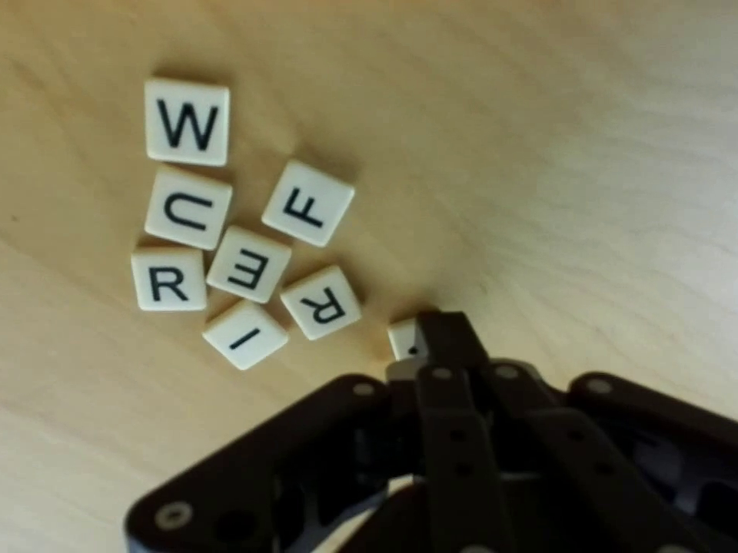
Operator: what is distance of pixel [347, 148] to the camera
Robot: approximately 0.143 metres
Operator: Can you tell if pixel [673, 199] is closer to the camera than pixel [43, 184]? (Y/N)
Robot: N
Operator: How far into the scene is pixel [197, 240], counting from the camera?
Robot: approximately 0.145 metres
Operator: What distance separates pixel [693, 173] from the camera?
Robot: approximately 0.160 metres
